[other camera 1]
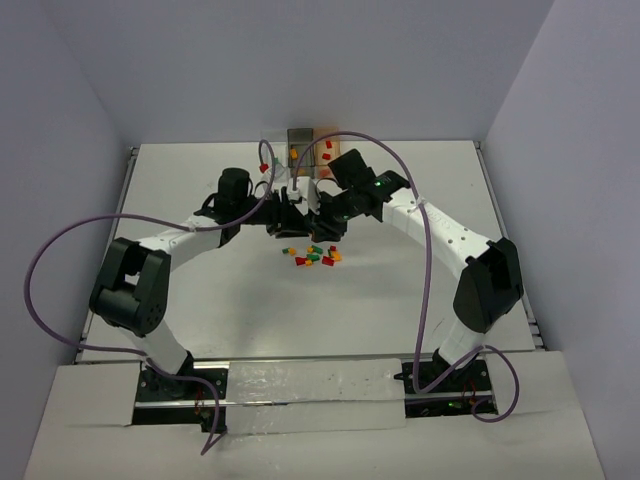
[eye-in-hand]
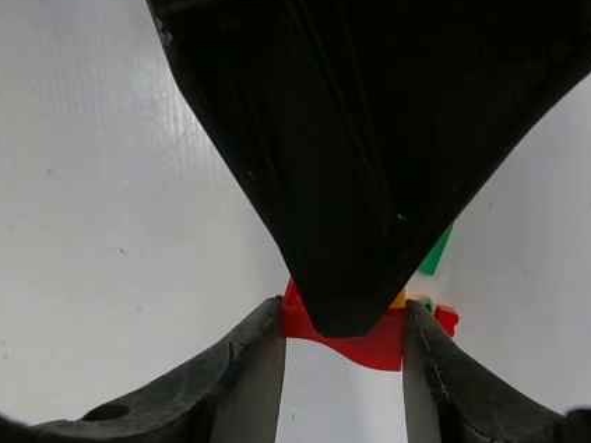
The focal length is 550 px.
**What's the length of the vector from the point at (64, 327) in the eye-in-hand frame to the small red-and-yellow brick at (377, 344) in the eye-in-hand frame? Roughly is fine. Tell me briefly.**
That's roughly 25 cm.

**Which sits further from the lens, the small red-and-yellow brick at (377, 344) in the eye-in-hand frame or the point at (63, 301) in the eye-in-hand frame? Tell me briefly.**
Probably the point at (63, 301) in the eye-in-hand frame.

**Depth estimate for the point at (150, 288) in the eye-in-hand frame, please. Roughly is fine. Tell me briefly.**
32 cm from the camera.

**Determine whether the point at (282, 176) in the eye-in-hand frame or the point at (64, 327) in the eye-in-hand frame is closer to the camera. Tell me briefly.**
Closer: the point at (282, 176) in the eye-in-hand frame

